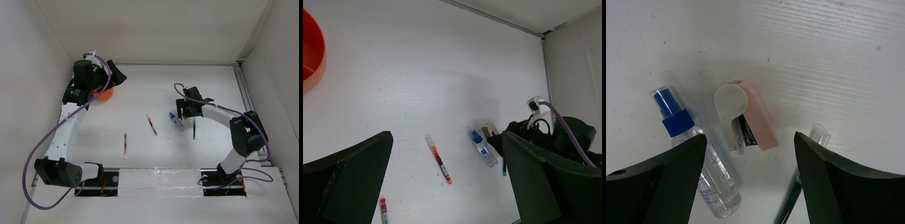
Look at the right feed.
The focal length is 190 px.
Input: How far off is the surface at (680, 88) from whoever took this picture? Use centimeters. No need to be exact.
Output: Roughly 17 centimeters from the viewpoint.
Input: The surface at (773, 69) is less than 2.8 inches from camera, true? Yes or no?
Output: no
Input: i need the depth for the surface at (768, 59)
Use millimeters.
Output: The depth is 153 millimeters.
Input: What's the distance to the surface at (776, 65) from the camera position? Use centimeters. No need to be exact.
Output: It's roughly 15 centimeters from the lens.
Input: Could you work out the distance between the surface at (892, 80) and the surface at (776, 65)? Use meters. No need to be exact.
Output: Close to 0.10 meters.
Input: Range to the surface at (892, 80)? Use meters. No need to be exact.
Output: It's roughly 0.15 meters from the lens.
